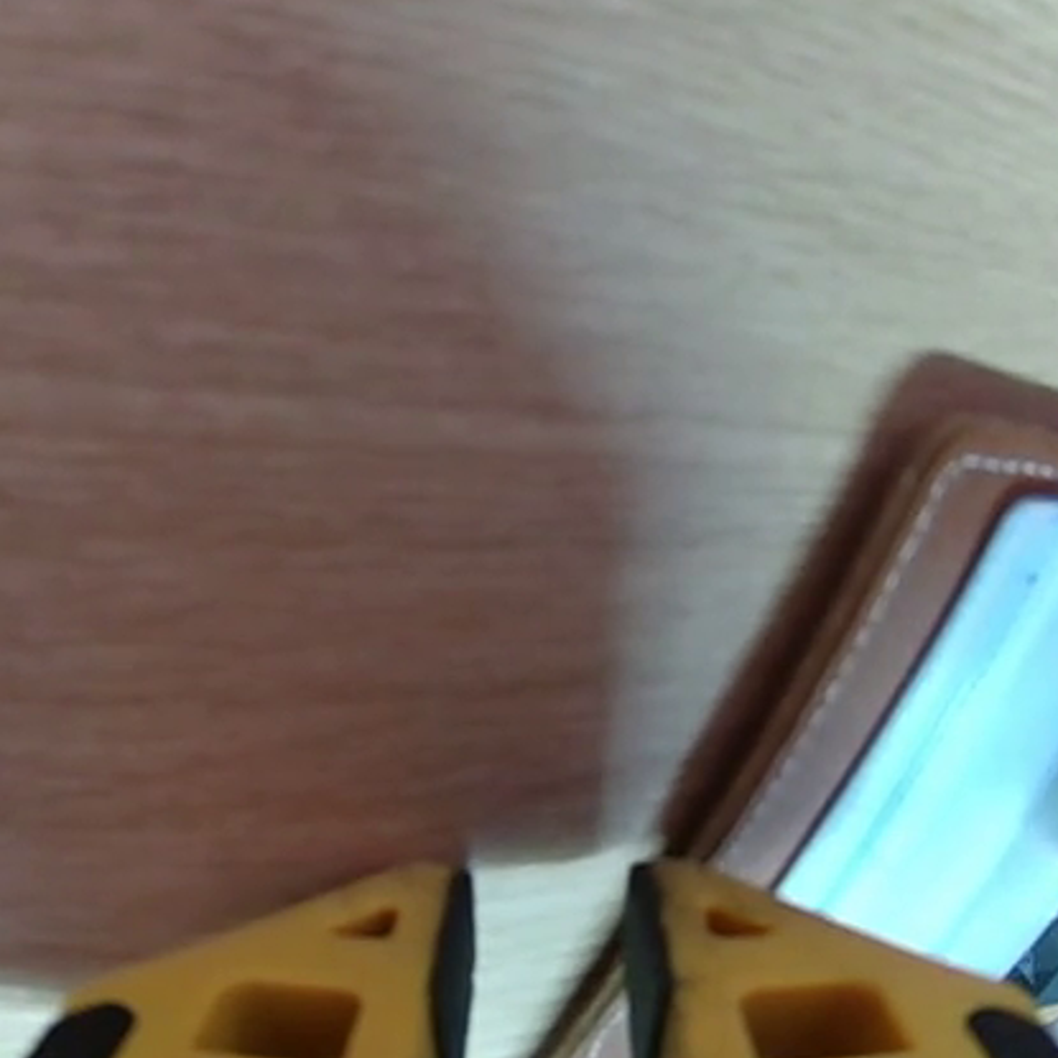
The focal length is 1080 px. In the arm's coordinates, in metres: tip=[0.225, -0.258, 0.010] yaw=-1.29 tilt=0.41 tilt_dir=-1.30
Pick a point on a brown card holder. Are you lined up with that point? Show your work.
Brown card holder: at (778, 768)
Spot straight below the gripper: (536, 868)
Offset right in the image ≈ 0.020 m
Offset up in the image ≈ 0.012 m
Image right, in the arm's axes = (cos(yaw), sin(yaw)) = (cos(-1.29), sin(-1.29)) = (0.277, -0.961)
Image up, in the arm's axes = (-sin(yaw), cos(yaw)) = (0.961, 0.277)
Move = offset right × image right + offset up × image up = 0.020 × (0.277, -0.961) + 0.012 × (0.961, 0.277) = (0.017, -0.016) m
New position = tip + move = (0.225, -0.258) + (0.017, -0.016) = (0.242, -0.274) m
Distance to move = √(0.017² + (-0.016)²) = 0.023 m
Lined up (within 0.02 m)? 0.023 ≥ 0.02, so no
